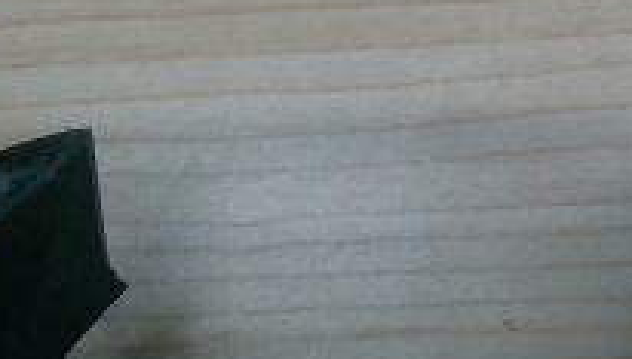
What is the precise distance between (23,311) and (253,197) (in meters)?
0.046

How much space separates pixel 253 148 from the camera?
11.8 cm

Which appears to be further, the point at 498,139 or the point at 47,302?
the point at 498,139

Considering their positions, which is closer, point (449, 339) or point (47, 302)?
point (47, 302)

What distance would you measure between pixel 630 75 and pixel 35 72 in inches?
4.43

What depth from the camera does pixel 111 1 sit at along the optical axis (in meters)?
0.136

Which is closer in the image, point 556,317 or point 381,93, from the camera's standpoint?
point 556,317

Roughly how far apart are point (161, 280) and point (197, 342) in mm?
12

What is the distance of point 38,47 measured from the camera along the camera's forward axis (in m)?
0.133

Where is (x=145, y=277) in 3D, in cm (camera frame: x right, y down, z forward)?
(-2.7, 1.6, 11.0)

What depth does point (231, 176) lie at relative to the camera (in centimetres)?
11.6

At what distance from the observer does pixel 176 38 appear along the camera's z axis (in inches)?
5.15

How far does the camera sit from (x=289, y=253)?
4.28 inches

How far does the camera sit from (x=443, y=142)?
0.380 ft

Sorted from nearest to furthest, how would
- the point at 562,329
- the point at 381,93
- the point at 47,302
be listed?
the point at 47,302, the point at 562,329, the point at 381,93

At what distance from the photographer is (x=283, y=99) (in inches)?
4.82

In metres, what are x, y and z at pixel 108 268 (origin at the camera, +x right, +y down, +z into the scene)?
(-0.031, 0.013, 0.103)

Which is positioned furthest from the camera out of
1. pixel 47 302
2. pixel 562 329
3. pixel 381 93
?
pixel 381 93

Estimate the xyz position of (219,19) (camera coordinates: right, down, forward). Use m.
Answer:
(-0.019, -0.032, 0.132)

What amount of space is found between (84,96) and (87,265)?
5.0cm

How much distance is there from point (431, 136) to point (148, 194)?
50 millimetres

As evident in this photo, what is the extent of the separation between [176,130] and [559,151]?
0.068m

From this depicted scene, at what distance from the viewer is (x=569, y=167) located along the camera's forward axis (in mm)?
111
